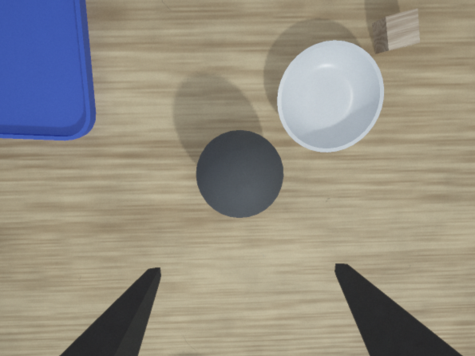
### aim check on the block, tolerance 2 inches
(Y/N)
N

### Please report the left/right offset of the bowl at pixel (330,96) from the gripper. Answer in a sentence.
The side offset from the fingertips to the bowl works out to 2.9 inches to the right.

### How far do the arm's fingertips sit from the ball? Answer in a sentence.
Right now, the ball is 4.0 inches from the gripper tips.

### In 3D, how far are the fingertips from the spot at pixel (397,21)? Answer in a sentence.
Right now, the spot at pixel (397,21) is 8.4 inches from the gripper tips.

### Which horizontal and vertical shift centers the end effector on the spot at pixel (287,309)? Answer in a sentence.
To aim the arm at the spot at pixel (287,309), jog it 1.9 inches to the right and 6.2 inches down.

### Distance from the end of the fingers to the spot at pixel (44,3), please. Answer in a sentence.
The Euclidean distance from the gripper fingertips to the spot at pixel (44,3) is 9.8 inches.

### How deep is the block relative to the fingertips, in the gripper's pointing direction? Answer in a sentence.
Only counting the approach direction, the block is forward of the fingertip plane by 5.9 inches.

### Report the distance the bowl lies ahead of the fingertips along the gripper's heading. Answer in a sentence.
Moving straight along its axis, the tool tip reaches the level of the bowl after 6.6 inches.

